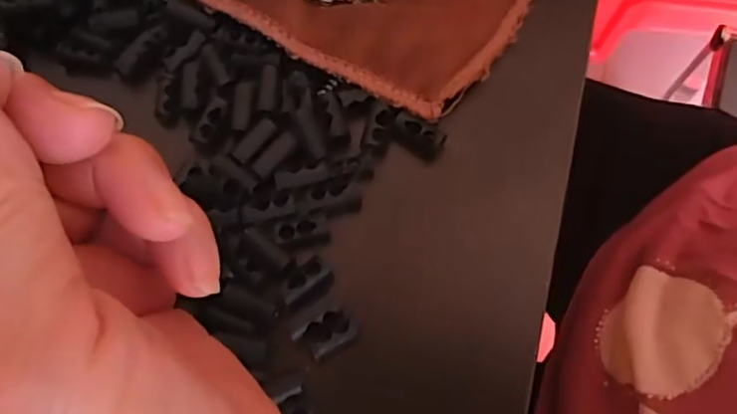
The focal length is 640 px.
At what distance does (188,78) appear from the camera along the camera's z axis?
0.226 m

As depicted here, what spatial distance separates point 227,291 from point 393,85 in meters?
0.089

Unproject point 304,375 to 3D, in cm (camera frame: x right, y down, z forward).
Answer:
(-2.0, 5.3, 20.0)

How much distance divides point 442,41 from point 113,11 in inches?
4.83

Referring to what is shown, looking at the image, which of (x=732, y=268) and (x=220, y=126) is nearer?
(x=220, y=126)

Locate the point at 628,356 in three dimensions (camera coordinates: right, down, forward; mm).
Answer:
(125, 72, 306)

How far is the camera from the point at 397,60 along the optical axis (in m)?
0.223

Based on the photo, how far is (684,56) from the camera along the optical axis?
1.024 meters

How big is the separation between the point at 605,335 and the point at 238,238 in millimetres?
210

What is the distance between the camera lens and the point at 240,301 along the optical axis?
20.3 cm

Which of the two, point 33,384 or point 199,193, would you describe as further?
point 199,193

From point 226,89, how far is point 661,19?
0.943m

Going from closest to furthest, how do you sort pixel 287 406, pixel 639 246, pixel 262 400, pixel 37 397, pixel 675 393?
pixel 37 397, pixel 262 400, pixel 287 406, pixel 675 393, pixel 639 246

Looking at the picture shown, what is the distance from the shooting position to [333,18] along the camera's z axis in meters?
0.231

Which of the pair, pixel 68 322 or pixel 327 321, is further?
pixel 327 321

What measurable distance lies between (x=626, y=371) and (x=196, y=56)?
0.239 m

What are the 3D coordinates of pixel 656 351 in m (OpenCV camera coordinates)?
(0.133, 0.067, 0.295)

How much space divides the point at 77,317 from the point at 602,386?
0.279 meters

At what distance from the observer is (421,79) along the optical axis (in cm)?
22.1

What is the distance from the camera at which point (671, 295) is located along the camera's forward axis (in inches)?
12.04

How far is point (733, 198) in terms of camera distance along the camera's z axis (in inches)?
13.75

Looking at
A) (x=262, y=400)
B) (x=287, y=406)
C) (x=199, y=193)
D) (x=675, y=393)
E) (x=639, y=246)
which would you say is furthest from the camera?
(x=639, y=246)

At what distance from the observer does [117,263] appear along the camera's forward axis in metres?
0.154
